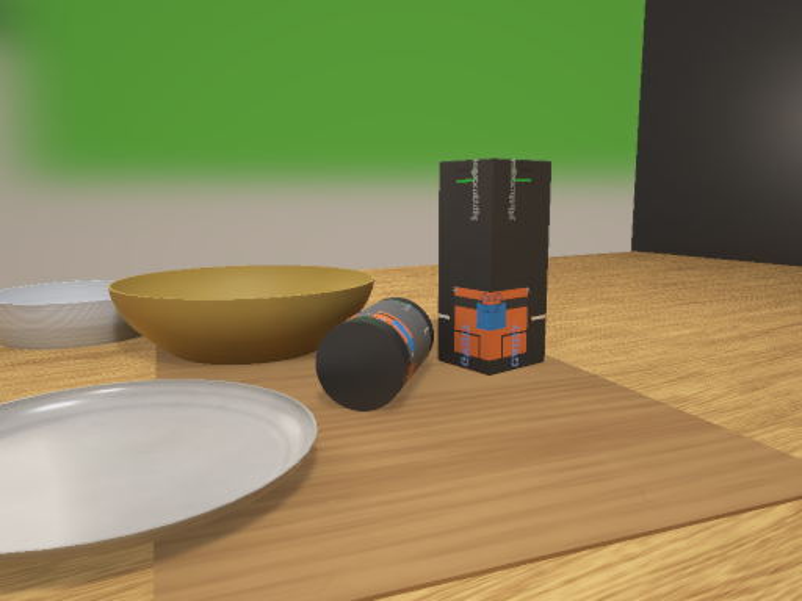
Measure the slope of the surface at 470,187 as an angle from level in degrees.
90
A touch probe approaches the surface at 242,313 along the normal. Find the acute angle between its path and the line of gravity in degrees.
72
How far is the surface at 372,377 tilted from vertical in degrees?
0
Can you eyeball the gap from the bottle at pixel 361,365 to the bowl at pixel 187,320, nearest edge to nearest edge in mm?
22
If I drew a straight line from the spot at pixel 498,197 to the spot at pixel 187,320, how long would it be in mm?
226
